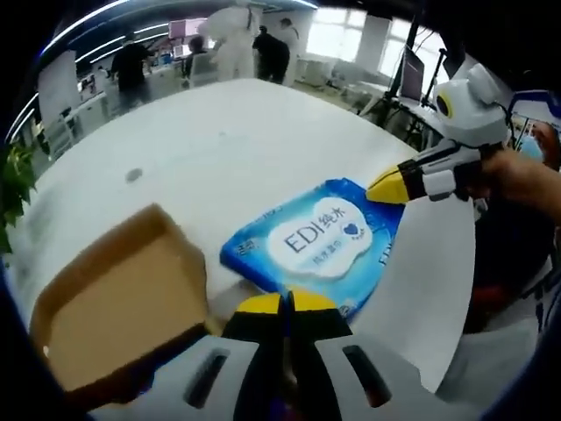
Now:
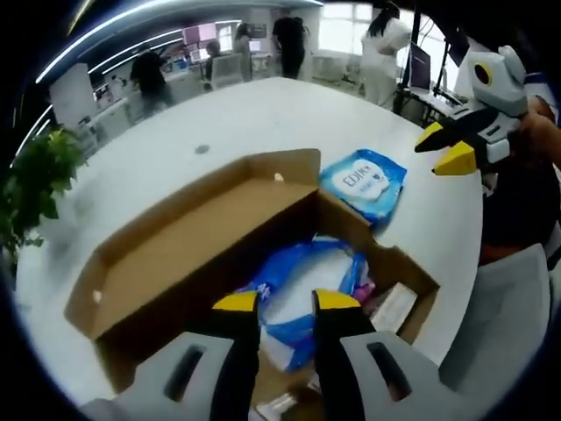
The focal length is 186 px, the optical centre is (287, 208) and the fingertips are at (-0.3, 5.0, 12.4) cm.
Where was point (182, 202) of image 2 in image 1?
[96, 259]
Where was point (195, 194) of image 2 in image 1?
[107, 250]
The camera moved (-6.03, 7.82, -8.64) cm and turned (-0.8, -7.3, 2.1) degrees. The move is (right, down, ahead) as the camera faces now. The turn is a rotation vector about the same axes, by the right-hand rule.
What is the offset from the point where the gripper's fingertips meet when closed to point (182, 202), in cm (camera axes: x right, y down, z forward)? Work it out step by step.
Same point in image 1: (96, 259)
Lens distortion: too large to triangulate
Depth ~ 24.1 cm
Right of the camera ~ -15.3 cm
Down from the camera ~ -1.0 cm
From the fingertips = (right, down, depth) - fingertips = (-15.3, -1.0, 24.1) - (-0.3, 5.0, 12.4) = (-15.0, -6.0, 11.7) cm
Is that point where the fingertips would close? no
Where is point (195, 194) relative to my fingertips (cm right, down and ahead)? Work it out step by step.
Same point in image 1: (107, 250)
Lens distortion: too large to triangulate
Depth ~ 25.0 cm
Right of the camera ~ -13.6 cm
Down from the camera ~ -2.2 cm
From the fingertips = (right, down, depth) - fingertips = (-13.6, -2.2, 25.0) - (-0.3, 5.0, 12.4) = (-13.3, -7.2, 12.6) cm
Is that point where the fingertips would close? no
